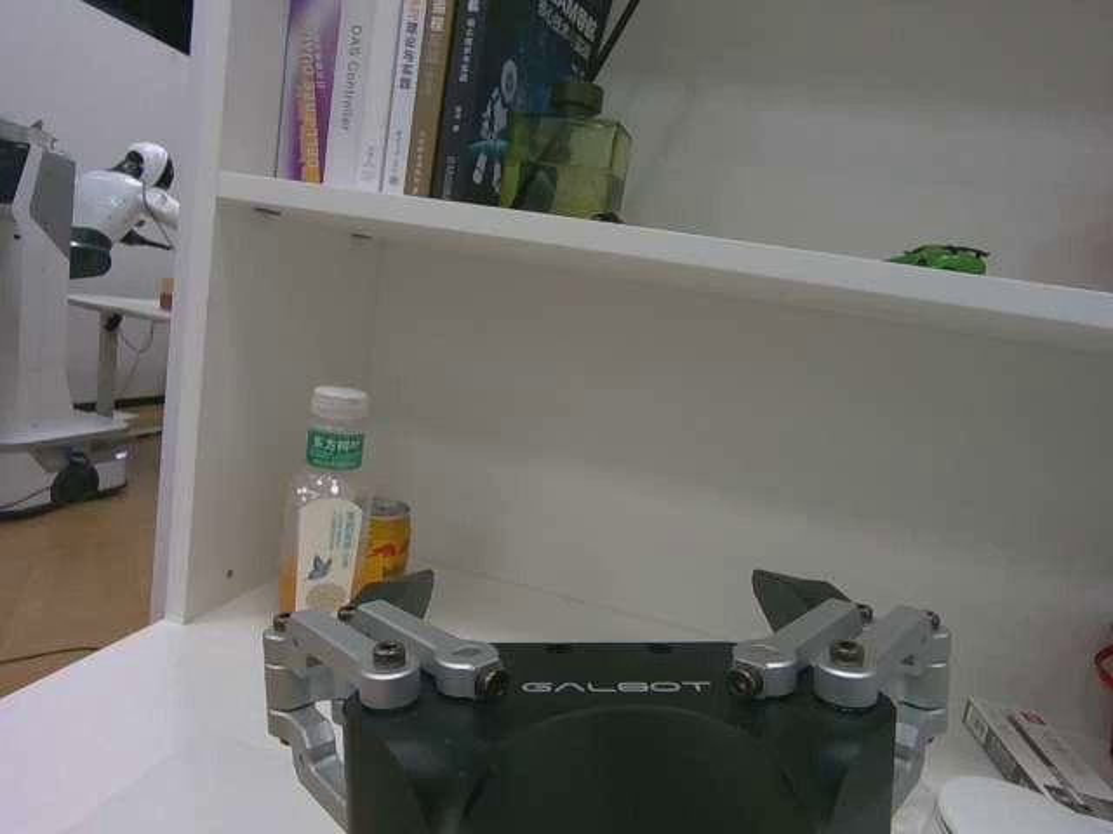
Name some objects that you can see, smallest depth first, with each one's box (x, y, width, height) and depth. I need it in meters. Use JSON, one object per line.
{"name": "green toy car", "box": [890, 245, 100, 30], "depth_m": 0.419}
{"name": "book", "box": [405, 0, 51, 196], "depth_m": 0.479}
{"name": "book", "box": [383, 0, 45, 195], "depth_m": 0.482}
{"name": "book", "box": [355, 0, 48, 191], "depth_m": 0.492}
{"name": "clear plastic bottle", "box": [280, 386, 89, 226], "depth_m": 0.496}
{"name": "white round lid", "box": [311, 386, 58, 36], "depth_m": 0.498}
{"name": "book", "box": [433, 0, 177, 205], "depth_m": 0.506}
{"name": "book", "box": [275, 0, 66, 182], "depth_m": 0.507}
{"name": "book", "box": [323, 0, 53, 186], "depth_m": 0.507}
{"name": "green glass bottle", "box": [501, 80, 130, 137], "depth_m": 0.527}
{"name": "orange can", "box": [353, 497, 57, 99], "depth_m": 0.590}

